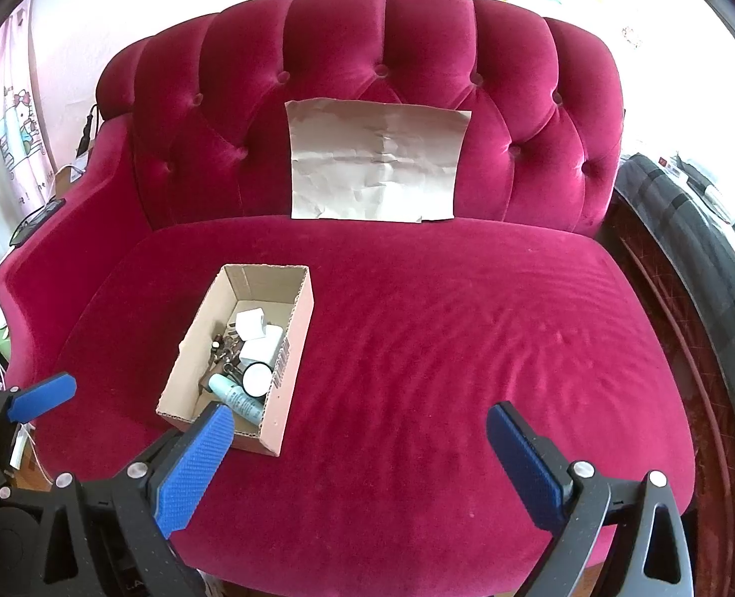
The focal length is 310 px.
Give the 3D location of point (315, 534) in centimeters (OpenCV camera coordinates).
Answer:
(-4.9, 22.1, 22.6)

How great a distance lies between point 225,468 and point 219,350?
14.5 cm

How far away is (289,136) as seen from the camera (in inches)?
19.70

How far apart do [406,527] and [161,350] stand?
380 mm

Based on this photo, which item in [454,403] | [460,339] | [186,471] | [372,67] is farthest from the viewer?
[372,67]

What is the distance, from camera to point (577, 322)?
39.4 centimetres

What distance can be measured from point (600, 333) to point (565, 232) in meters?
0.28

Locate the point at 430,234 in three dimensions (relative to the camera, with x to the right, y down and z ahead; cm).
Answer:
(11.0, -11.3, 52.6)

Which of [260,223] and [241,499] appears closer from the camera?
[241,499]

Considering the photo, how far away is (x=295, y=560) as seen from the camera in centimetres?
20.6

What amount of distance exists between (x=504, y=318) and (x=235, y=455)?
14.95 inches

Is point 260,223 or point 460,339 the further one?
point 260,223

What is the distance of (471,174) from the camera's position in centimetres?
53.0

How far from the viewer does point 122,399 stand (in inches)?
11.83

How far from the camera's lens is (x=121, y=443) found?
0.26m

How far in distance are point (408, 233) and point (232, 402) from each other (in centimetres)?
39.0

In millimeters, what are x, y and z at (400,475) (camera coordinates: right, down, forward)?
(33, 174, 269)

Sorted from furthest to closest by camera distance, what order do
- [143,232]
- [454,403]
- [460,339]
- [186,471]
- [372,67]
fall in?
1. [143,232]
2. [372,67]
3. [460,339]
4. [454,403]
5. [186,471]

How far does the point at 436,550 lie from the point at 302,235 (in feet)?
1.64

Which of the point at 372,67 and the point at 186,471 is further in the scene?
the point at 372,67

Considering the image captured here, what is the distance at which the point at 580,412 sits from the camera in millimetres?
302

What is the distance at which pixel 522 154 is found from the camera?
51.4 centimetres

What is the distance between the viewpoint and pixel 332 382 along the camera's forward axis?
13.43 inches
